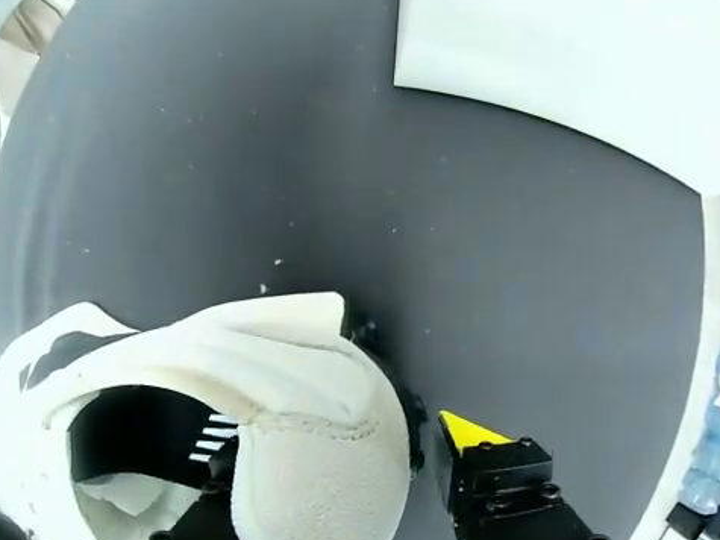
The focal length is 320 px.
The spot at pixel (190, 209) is 0.0 cm above the work surface.
